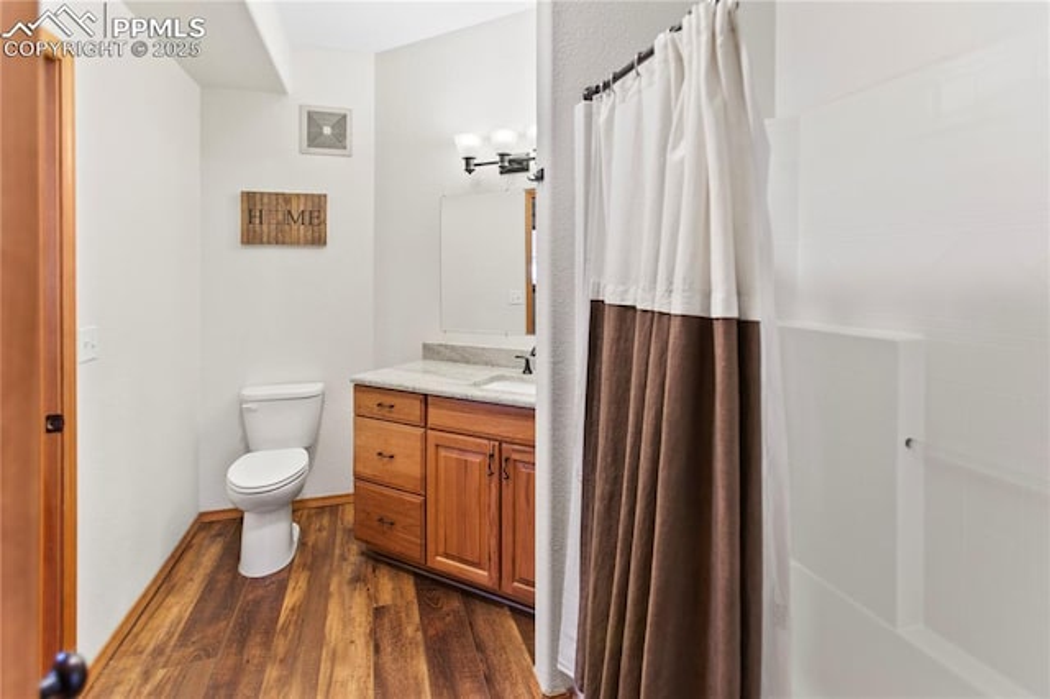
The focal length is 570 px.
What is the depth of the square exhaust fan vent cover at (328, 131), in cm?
327.1
